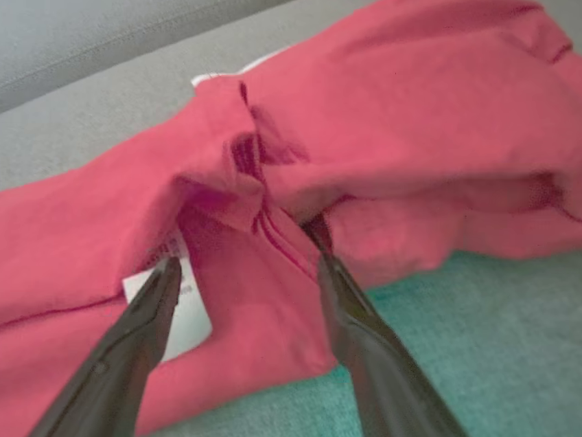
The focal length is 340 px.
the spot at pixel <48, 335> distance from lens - 116mm
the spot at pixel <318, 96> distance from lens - 131mm
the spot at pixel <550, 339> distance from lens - 120mm
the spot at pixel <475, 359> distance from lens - 118mm
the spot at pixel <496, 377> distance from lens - 114mm
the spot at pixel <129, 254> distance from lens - 114mm
